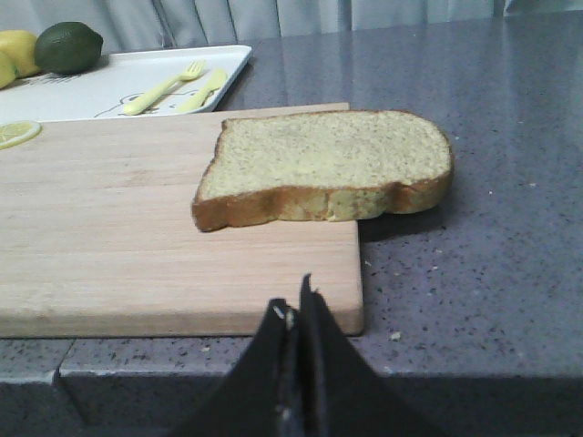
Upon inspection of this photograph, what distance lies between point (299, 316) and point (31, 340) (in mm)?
161

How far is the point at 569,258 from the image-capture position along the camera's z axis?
216 millimetres

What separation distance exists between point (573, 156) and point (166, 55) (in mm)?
530

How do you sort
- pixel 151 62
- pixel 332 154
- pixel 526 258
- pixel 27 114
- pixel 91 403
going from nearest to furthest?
pixel 91 403, pixel 526 258, pixel 332 154, pixel 27 114, pixel 151 62

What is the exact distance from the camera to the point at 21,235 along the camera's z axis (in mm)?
253

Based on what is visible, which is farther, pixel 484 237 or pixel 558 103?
pixel 558 103

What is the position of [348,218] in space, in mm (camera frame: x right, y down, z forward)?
(31, 6, 234)

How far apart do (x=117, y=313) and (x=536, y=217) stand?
21.9 cm

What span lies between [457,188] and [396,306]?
0.370 feet

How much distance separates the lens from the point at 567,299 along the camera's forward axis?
195mm

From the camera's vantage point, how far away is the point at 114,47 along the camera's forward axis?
2.489 feet

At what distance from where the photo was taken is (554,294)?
19.7 centimetres

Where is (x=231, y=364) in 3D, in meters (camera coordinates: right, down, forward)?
(-0.023, 0.063, 0.180)

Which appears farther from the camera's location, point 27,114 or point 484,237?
point 27,114

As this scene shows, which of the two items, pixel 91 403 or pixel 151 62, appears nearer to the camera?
pixel 91 403

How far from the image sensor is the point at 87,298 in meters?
0.202

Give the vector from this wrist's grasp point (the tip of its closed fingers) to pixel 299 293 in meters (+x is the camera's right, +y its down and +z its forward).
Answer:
(0.001, 0.004, 0.071)

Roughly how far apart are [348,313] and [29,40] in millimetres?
634

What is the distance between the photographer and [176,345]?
192mm

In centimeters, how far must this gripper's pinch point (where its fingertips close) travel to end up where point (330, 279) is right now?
8.0

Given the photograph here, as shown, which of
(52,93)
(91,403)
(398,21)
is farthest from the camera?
(398,21)

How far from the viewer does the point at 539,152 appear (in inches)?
12.13

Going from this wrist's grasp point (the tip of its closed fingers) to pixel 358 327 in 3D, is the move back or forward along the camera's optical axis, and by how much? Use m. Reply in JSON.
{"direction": "forward", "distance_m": 0.069}

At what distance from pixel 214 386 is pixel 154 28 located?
0.681 metres

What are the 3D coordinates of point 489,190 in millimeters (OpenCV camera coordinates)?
(122, -11, 274)

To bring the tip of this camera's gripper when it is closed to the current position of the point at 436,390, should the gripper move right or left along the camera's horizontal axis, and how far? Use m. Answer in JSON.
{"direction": "right", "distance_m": 0.053}

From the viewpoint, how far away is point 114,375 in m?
0.183
